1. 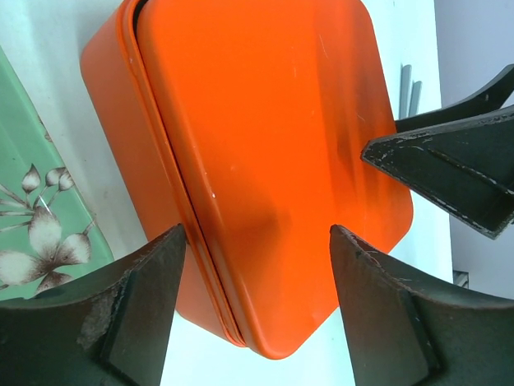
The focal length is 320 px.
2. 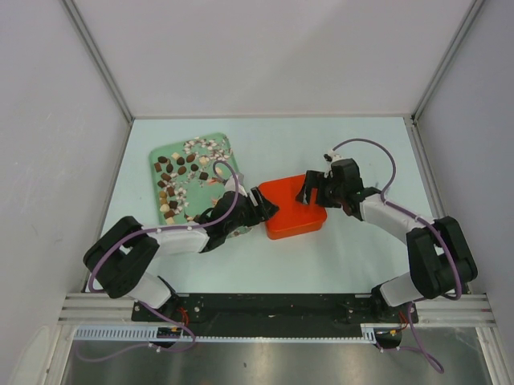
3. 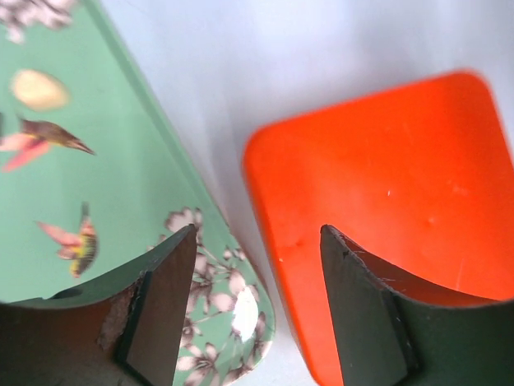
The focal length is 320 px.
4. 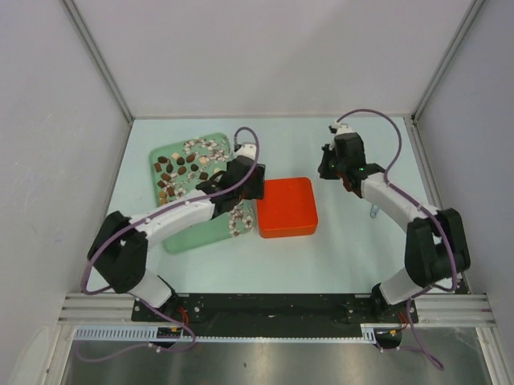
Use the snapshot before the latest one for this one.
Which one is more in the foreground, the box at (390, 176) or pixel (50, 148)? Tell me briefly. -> The box at (390, 176), I think.
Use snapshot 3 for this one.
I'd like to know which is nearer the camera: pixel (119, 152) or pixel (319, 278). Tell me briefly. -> Looks like pixel (319, 278).
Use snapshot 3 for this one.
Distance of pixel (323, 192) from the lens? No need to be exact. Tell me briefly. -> Roughly 0.21 meters.
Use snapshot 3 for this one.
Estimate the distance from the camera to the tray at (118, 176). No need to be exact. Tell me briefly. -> It's 0.26 meters away.
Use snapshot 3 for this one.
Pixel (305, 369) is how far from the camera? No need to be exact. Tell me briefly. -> Around 0.26 meters.
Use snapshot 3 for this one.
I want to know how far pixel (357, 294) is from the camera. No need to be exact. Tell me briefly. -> That's 0.09 meters.
